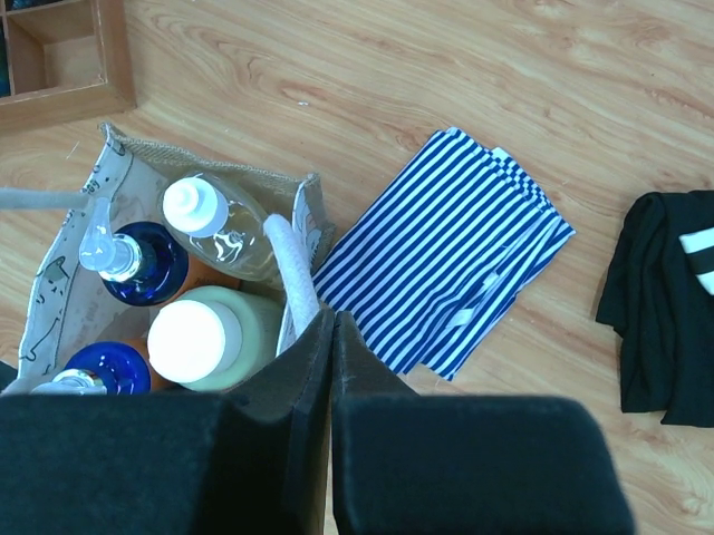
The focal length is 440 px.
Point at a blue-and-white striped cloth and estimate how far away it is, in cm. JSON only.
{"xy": [446, 262], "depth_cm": 38.7}
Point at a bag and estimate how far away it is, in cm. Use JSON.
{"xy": [67, 284], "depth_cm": 27.9}
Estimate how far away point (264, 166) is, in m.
0.422
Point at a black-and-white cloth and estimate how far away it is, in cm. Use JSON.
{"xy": [668, 302], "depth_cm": 35.4}
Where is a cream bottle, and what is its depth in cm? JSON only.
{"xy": [206, 340], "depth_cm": 24.7}
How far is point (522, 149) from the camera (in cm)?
41.4
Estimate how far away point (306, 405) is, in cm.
7.2
